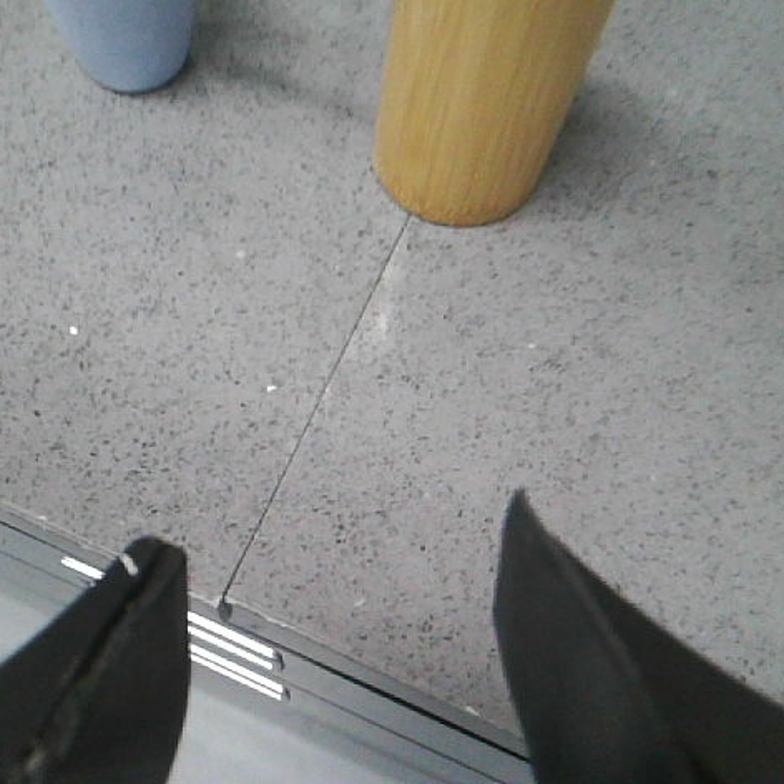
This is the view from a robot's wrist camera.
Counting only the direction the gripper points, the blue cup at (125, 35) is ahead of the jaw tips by 29.7 cm.
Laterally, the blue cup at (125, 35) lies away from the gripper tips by 9.3 cm left.
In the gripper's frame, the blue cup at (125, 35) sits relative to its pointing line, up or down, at 8.0 cm up.
